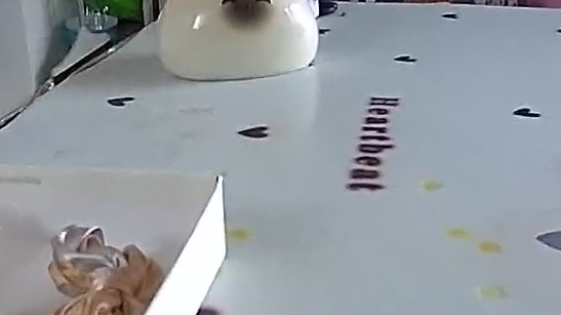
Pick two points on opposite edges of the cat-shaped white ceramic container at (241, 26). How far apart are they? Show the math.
Actual size: about 17.3 cm
Edges: (157, 25), (316, 16)
Apparent size = sqrt((316 - 157)^2 + (25 - 16)^2) = 159 px
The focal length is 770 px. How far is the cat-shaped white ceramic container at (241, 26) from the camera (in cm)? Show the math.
Distance = focal length * actual size / apparent size = 770 * 17.3 / 159 = 83.8 cm
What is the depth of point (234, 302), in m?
0.407
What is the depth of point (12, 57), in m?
2.349
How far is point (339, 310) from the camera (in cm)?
39.7
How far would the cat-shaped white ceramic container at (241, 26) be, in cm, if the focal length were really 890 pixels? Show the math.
Distance = focal length * actual size / apparent size = 890 * 17.3 / 159 = 96.8 cm
